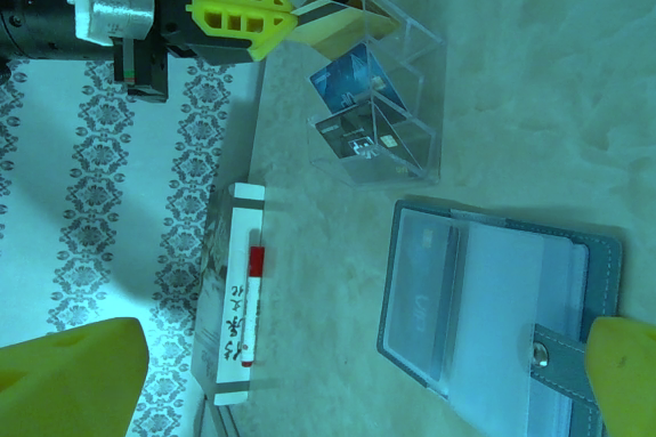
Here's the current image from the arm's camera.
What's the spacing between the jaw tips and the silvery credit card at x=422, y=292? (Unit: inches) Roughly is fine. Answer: Distance is 7 inches.
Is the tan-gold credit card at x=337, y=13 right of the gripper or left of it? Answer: Going by the photo, left.
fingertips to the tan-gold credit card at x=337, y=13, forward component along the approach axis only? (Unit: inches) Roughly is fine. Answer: Around 9 inches to go.
